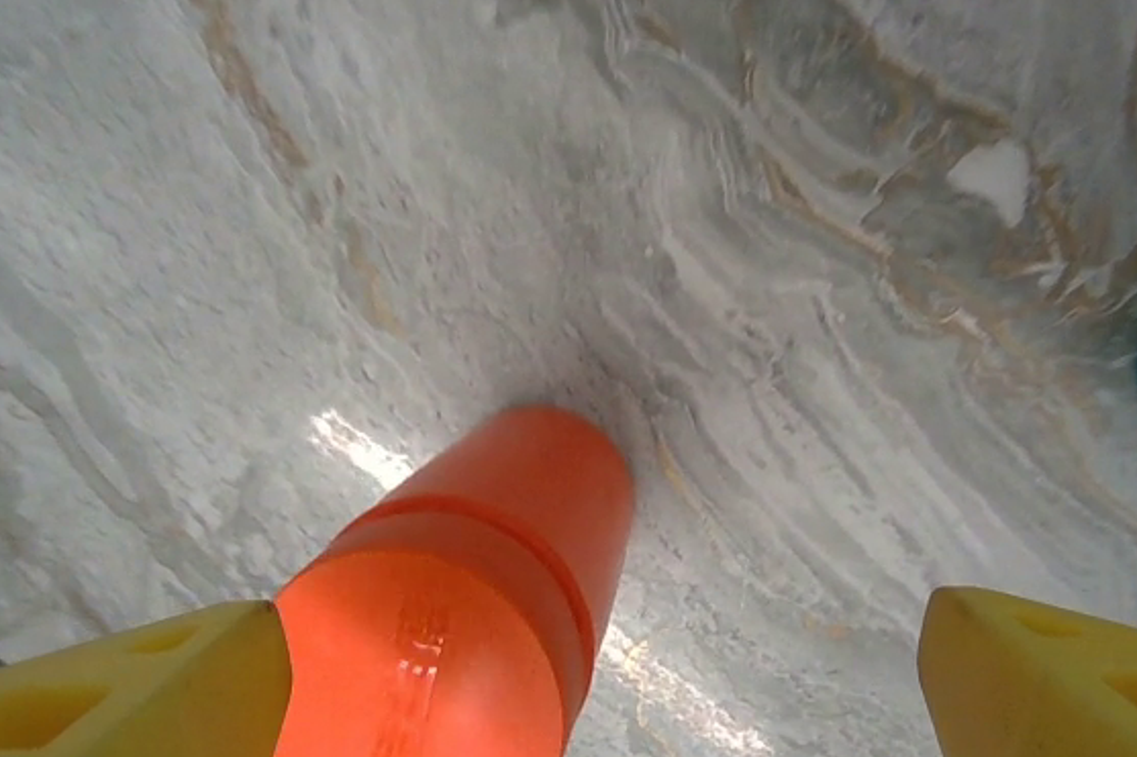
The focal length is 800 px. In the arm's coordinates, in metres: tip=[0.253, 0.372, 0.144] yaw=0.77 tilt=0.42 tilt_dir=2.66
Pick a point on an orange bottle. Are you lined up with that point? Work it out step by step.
Orange bottle: at (443, 627)
Going straight down, the gripper lands at: (664, 439)
Error right in the picture ≈ -0.026 m
Error up in the picture ≈ -0.008 m
Picture right, in the arm's axes = (cos(yaw), sin(yaw)) = (cos(0.77), sin(0.77)) = (0.718, 0.696)
Picture up, in the arm's axes = (-sin(yaw), cos(yaw)) = (-0.696, 0.718)
Move = error right * picture right + error up * picture up = -0.026 * (0.718, 0.696) + (-0.008) * (-0.696, 0.718) = (-0.013, -0.024) m
Target = tip + move = (0.253, 0.372) + (-0.013, -0.024) = (0.240, 0.348) m
Length of the move = sqrt((-0.013)^2 + (-0.024)^2) = 0.027 m
Lined up (within 0.02 m)? 0.027 >= 0.02, so no
